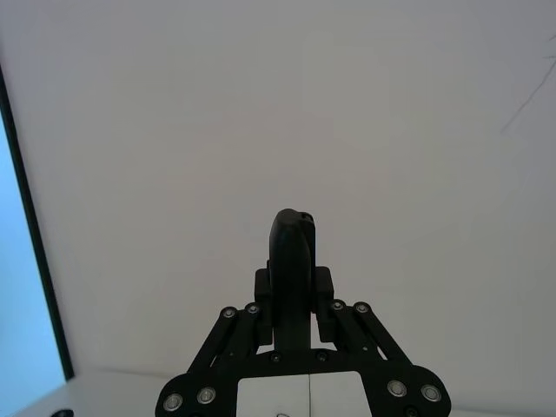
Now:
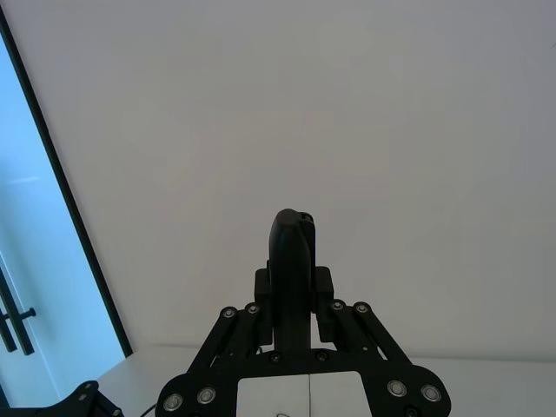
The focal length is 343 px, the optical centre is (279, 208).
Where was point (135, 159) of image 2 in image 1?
[107, 176]
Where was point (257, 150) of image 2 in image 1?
[232, 184]
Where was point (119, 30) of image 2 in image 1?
[109, 51]
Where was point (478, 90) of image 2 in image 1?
[436, 158]
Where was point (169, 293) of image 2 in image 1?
[124, 315]
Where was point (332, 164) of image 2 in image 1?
[302, 207]
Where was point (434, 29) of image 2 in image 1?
[403, 100]
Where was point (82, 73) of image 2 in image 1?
[64, 85]
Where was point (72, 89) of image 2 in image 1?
[51, 98]
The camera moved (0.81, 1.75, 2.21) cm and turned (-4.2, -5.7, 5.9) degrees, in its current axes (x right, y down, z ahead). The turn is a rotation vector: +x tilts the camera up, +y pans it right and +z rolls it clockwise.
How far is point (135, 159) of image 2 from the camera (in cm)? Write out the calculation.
Match in image 1: (107, 176)
Lens distortion: small
With the camera's turn undone = (107, 176) rotated by (4.2, 5.7, -5.9) degrees = (143, 168)
Parallax in y = 168 − 159 = 9 px, too small to triangulate
Depth by eye ≈ 70.8 cm
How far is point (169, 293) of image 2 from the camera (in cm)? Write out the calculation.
Match in image 1: (124, 315)
Lens distortion: small
With the camera's turn undone = (124, 315) rotated by (4.2, 5.7, -5.9) degrees = (176, 297)
Parallax in x = 176 − 169 = 7 px, too small to triangulate
Depth by eye ≈ 78.6 cm
